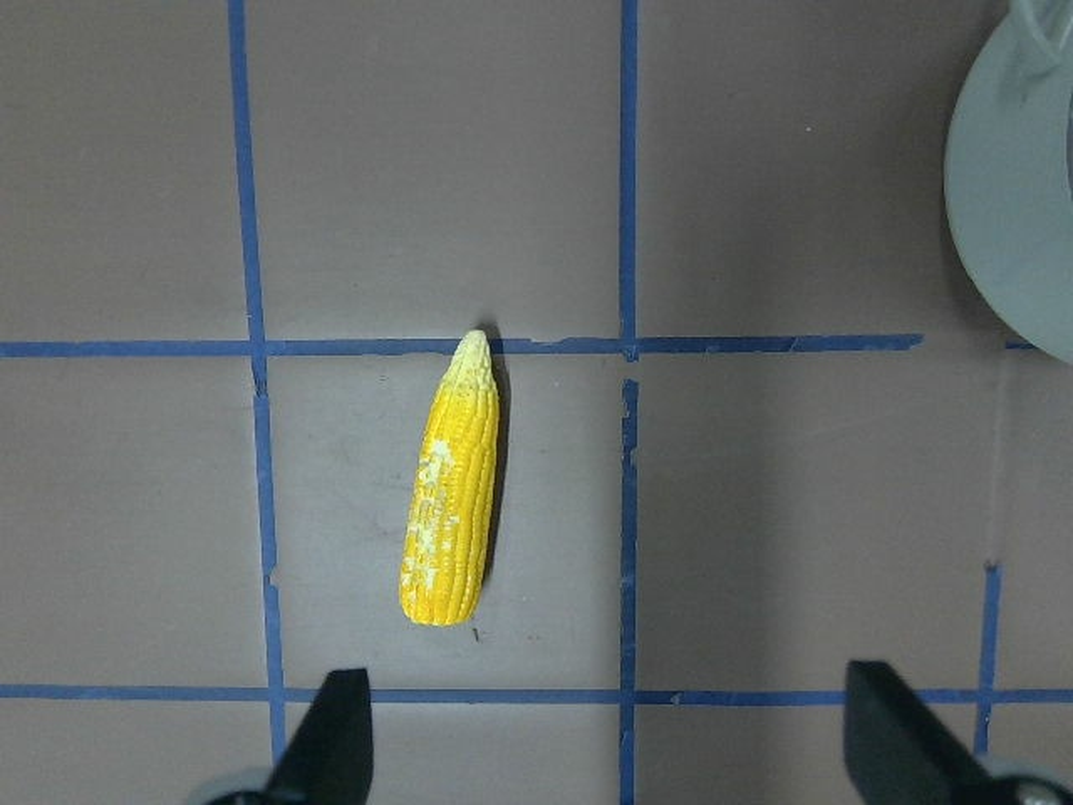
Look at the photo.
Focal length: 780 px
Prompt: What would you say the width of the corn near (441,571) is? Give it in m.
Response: Approximately 0.046 m.

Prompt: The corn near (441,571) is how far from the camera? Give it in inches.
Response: Approximately 18.6 in.

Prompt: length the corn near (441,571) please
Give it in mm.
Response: Approximately 181 mm.

